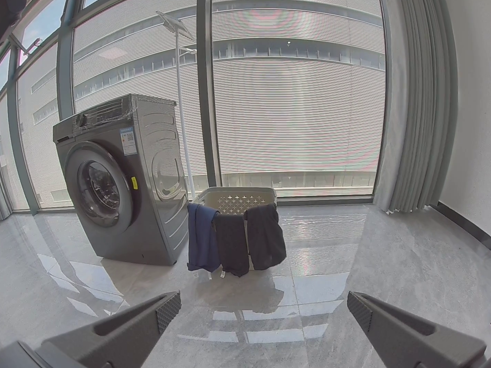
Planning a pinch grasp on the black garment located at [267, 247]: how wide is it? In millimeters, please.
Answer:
around 142mm
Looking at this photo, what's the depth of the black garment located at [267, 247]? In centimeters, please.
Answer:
around 69.0cm
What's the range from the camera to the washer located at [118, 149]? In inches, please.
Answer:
around 23.3in
